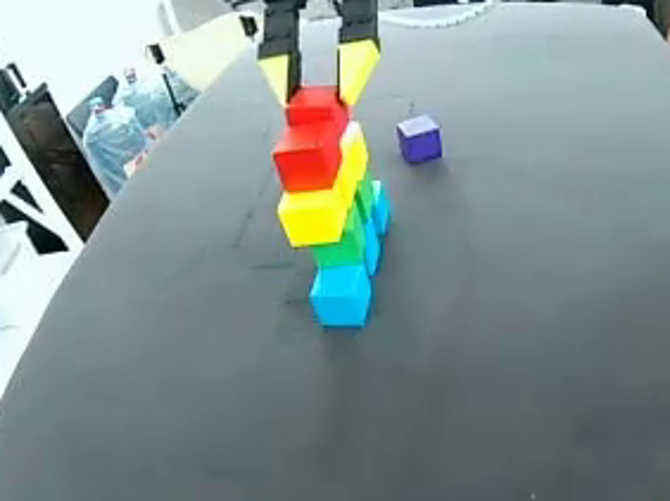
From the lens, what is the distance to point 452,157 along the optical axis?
17.41 inches

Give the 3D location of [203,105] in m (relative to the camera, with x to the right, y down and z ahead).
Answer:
(-0.199, -0.216, 0.703)

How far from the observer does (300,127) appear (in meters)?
0.297

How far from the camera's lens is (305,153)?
0.910 ft

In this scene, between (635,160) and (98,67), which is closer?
(635,160)

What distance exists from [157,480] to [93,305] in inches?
8.33

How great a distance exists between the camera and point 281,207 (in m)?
0.291

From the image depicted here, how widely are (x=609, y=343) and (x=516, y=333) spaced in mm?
59

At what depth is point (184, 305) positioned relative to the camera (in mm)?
396

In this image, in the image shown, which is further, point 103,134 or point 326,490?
point 103,134

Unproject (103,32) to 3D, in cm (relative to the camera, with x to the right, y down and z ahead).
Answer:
(-133.2, -124.6, 239.7)

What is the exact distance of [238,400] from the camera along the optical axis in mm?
313

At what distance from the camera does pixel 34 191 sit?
5.154 ft

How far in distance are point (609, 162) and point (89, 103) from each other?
7.605 feet

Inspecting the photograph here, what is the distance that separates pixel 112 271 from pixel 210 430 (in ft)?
0.765

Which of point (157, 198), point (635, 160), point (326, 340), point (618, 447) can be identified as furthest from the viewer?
point (157, 198)

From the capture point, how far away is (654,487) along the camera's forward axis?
0.195 meters

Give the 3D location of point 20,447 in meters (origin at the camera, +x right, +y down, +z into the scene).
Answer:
(-0.279, 0.145, 0.343)

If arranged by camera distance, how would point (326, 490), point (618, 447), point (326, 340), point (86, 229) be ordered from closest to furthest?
point (618, 447) < point (326, 490) < point (326, 340) < point (86, 229)

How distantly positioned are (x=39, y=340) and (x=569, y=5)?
0.891 m

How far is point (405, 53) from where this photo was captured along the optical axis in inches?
26.02

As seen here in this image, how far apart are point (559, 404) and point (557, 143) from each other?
27.2cm

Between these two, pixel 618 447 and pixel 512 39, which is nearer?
pixel 618 447
